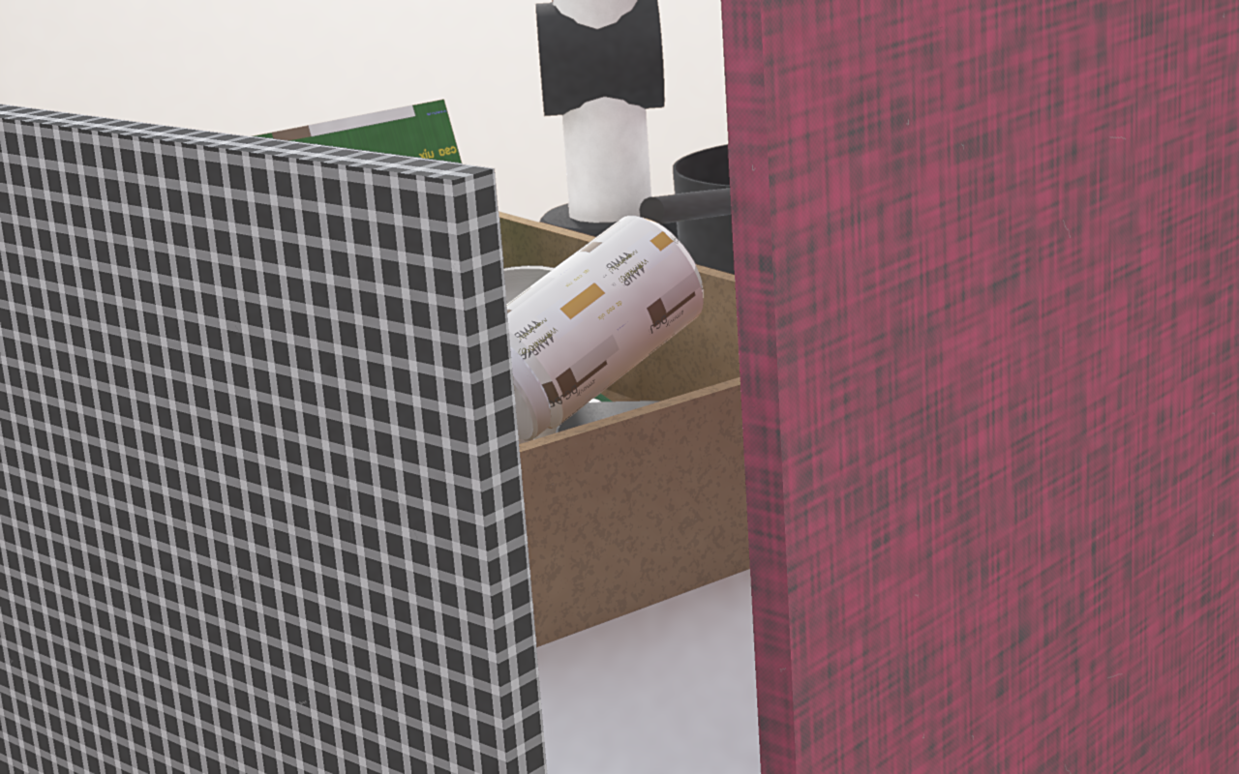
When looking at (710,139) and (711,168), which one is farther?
(710,139)

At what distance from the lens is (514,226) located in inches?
68.12

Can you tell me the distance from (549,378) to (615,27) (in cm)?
76.9

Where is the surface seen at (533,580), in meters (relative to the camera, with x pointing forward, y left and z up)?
(1.233, 0.049, -0.110)

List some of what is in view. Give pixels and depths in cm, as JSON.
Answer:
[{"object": "jar", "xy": [597, 319], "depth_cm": 132.5}]

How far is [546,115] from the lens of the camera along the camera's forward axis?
6.729 ft

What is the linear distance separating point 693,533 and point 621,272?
170 millimetres

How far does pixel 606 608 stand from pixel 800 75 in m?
0.485

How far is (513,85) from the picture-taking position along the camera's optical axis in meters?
4.304

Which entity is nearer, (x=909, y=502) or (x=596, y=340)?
(x=909, y=502)

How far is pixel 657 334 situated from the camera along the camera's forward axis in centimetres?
135.5

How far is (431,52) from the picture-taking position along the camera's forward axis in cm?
427.2

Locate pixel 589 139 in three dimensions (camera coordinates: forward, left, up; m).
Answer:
(2.037, 0.028, 0.233)

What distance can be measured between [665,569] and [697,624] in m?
0.046

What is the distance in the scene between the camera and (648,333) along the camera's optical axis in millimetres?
1347

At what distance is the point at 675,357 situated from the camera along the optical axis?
1594mm

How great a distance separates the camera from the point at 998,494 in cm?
103.5

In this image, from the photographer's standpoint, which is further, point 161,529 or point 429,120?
point 429,120
